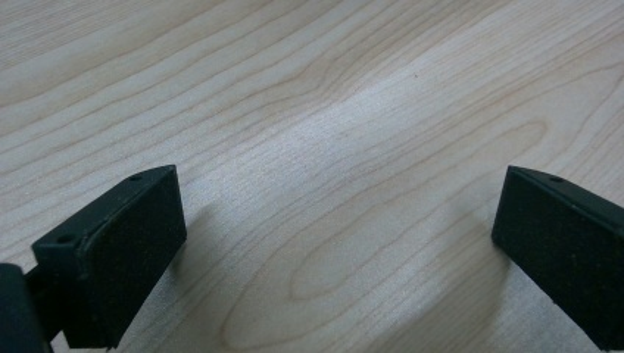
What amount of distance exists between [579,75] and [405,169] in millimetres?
82

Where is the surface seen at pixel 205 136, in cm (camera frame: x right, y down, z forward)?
(-3.7, -1.4, 10.9)

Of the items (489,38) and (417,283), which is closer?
(417,283)

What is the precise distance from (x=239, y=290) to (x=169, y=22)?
0.111 m

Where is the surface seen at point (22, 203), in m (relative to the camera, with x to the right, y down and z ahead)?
(-0.090, 0.008, 0.099)

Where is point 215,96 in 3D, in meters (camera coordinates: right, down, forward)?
(-0.035, -0.029, 0.116)

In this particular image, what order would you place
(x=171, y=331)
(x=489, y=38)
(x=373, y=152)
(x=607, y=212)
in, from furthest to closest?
(x=489, y=38)
(x=373, y=152)
(x=171, y=331)
(x=607, y=212)

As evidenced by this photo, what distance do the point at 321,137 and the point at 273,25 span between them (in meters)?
0.056

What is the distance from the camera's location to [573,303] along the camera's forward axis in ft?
0.212

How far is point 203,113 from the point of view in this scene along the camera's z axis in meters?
0.113

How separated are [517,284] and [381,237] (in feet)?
0.130

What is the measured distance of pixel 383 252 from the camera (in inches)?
3.67

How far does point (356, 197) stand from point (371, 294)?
29 mm

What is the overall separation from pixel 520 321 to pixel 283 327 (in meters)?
0.064

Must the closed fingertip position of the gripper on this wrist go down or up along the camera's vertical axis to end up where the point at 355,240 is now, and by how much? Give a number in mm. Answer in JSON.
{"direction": "down", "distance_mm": 17}

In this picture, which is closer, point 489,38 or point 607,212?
point 607,212

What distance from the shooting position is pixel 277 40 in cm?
12.7

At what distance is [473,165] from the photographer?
4.13 inches

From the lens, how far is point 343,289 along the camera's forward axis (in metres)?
0.089

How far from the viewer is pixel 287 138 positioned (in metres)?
0.109

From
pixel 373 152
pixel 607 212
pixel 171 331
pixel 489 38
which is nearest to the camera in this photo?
pixel 607 212

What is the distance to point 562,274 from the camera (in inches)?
2.62

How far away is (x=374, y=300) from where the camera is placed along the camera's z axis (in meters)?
0.088

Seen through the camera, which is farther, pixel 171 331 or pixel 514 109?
pixel 514 109

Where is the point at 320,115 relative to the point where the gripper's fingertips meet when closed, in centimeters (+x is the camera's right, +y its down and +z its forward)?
(-0.7, -2.4, 0.1)

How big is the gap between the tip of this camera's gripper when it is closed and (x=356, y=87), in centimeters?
3.6

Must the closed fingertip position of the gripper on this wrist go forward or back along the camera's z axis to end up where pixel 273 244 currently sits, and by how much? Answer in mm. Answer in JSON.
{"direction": "back", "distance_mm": 17}
